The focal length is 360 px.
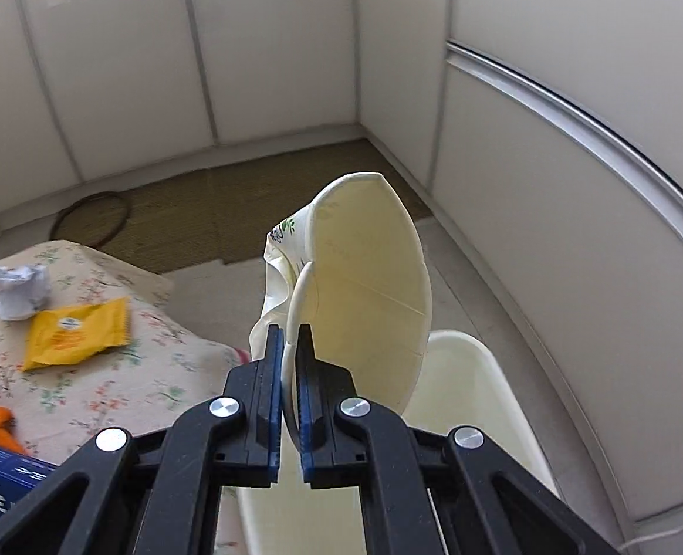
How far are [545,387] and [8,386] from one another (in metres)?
0.75

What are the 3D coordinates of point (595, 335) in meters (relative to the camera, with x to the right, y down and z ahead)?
(0.331, 0.081, 0.379)

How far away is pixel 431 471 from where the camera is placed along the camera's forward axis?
7.0 centimetres

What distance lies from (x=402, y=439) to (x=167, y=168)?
3.277 feet

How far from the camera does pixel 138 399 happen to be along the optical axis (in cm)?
25.7

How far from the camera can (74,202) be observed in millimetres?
824

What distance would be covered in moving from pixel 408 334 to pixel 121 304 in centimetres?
29.6

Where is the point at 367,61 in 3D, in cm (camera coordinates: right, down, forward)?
(8.0, -53.2, 78.5)

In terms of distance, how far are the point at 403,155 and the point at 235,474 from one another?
0.80 metres

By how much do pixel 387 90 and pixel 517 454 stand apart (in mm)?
754

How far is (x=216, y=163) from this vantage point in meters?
0.93

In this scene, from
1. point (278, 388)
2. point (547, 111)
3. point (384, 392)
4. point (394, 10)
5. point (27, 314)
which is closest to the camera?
point (278, 388)

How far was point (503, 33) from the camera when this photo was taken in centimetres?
37.1

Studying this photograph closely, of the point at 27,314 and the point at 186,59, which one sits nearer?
the point at 27,314

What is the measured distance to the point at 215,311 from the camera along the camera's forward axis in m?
0.64

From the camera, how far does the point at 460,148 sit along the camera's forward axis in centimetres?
57.1

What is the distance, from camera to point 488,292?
671 millimetres

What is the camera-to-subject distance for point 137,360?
28.4cm

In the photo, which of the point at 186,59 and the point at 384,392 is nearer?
the point at 384,392

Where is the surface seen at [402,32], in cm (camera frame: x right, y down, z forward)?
(13.9, -47.8, 59.4)

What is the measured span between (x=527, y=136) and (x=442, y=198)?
0.900 ft

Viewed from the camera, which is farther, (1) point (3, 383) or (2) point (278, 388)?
(1) point (3, 383)

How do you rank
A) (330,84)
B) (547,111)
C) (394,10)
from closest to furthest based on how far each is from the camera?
1. (547,111)
2. (394,10)
3. (330,84)
